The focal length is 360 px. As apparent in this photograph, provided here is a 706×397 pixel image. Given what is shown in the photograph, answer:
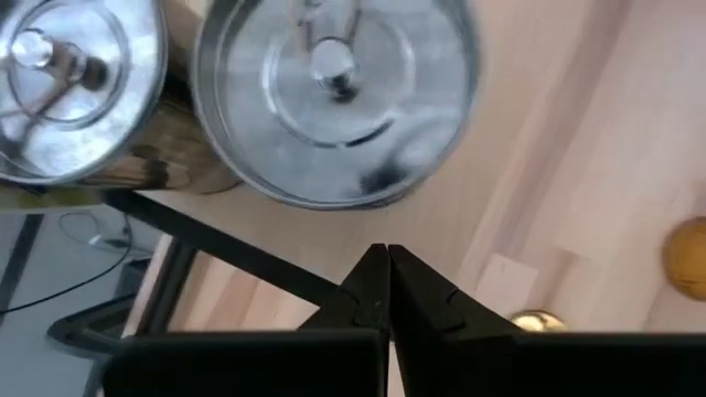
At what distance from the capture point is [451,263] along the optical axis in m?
0.316

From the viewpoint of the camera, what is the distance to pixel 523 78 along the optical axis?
0.310 metres

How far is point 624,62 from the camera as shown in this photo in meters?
0.300

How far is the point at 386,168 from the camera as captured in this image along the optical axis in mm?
88

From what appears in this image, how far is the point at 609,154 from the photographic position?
301mm

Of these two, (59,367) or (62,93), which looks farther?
(59,367)

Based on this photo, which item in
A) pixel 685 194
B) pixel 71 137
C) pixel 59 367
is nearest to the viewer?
pixel 71 137

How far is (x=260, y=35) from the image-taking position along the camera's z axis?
91mm

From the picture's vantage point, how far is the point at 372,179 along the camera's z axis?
8.8 cm

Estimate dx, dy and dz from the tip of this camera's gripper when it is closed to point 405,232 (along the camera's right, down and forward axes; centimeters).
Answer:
(3.4, 0.8, 21.2)

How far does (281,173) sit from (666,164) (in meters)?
0.347

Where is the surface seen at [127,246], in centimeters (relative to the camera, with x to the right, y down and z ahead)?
(-82.4, 16.0, 127.7)

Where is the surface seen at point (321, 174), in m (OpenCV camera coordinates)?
(-0.009, -0.007, 0.089)

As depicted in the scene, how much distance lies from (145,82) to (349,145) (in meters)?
0.061

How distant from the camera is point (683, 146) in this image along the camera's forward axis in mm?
294

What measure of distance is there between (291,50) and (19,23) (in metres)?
0.089

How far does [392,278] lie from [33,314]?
179.1 cm

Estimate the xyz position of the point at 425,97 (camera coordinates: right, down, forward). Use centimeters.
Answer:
(1.7, -2.5, 8.6)

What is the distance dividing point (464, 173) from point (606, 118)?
0.127 meters

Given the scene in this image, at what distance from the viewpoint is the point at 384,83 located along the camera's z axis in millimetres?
87

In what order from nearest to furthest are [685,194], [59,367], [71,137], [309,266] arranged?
1. [71,137]
2. [309,266]
3. [685,194]
4. [59,367]

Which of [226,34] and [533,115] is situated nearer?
[226,34]

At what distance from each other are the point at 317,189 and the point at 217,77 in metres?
0.039

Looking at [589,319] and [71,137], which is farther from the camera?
[589,319]

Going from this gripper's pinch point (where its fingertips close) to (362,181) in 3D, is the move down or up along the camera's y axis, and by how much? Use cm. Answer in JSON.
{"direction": "up", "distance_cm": 2.4}

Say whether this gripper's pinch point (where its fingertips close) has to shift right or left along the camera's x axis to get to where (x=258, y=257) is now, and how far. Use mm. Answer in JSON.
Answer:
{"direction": "left", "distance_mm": 51}

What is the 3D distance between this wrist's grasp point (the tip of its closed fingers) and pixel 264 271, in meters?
0.065
